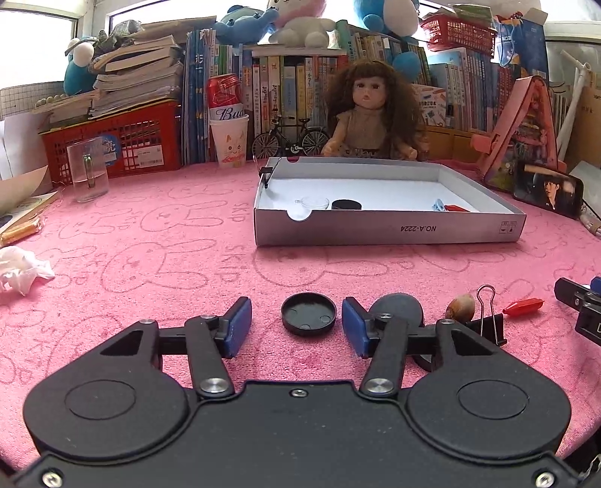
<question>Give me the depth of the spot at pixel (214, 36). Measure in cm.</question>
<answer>45.4 cm</answer>
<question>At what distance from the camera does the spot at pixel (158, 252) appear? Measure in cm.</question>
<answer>23.9 cm</answer>
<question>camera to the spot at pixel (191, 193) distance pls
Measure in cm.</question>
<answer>39.0 cm</answer>
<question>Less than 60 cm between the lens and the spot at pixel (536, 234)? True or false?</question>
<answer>true</answer>
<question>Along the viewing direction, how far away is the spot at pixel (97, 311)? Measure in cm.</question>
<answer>16.2 cm</answer>
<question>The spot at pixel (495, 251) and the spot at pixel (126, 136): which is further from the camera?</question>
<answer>the spot at pixel (126, 136)</answer>
